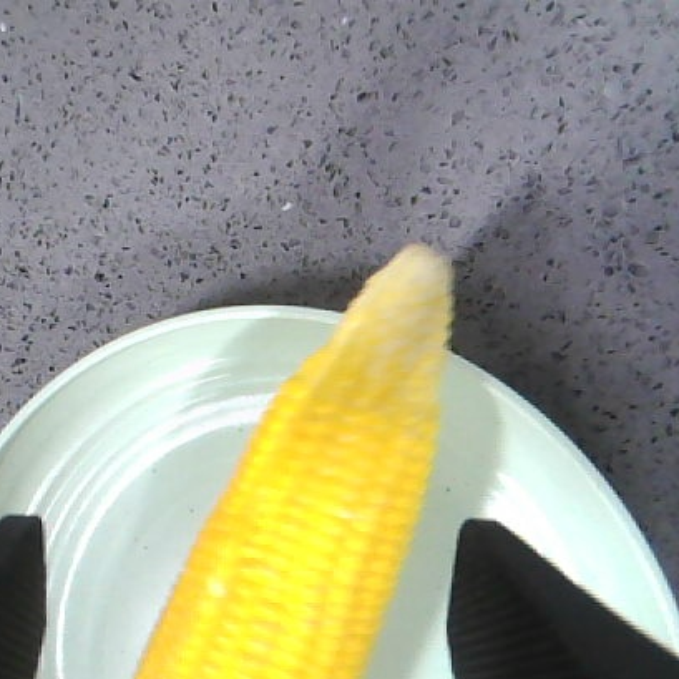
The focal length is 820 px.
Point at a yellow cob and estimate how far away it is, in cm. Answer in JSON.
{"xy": [259, 648], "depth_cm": 15.3}
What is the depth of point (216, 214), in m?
0.23
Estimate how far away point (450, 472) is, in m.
0.20
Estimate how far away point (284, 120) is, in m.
0.23
